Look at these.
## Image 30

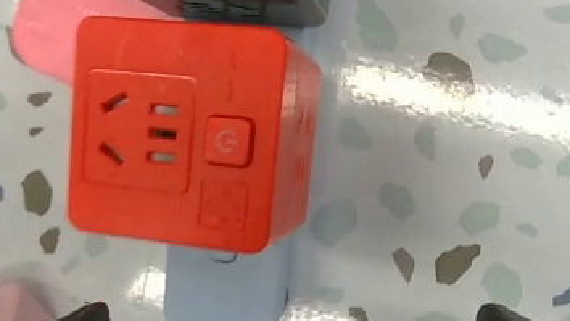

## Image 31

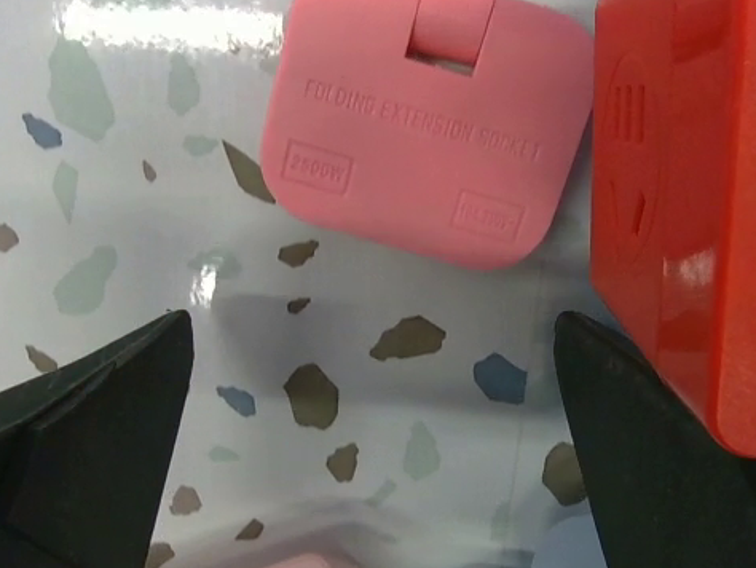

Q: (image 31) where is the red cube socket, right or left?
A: right
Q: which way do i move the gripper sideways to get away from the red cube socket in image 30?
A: right
